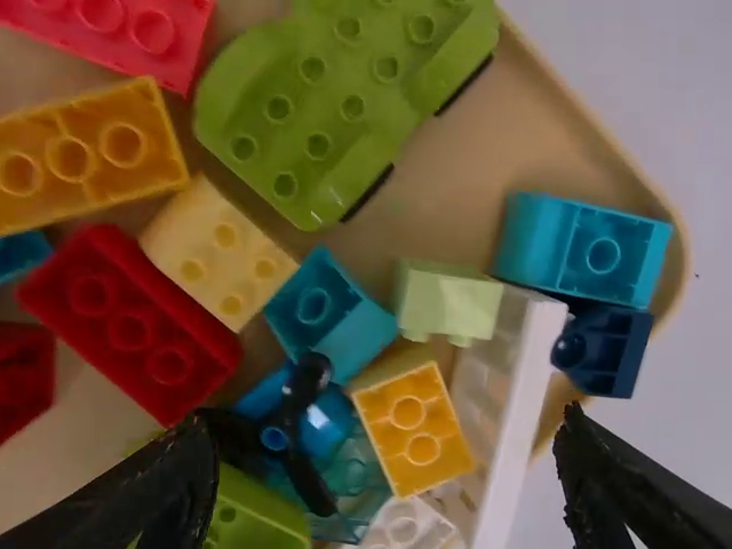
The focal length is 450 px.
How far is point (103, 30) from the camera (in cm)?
13.7
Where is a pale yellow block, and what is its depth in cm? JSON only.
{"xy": [219, 253], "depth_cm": 14.7}
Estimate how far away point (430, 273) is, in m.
0.143
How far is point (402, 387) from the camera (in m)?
0.162
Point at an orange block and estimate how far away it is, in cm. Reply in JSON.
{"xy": [87, 158], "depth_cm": 13.7}
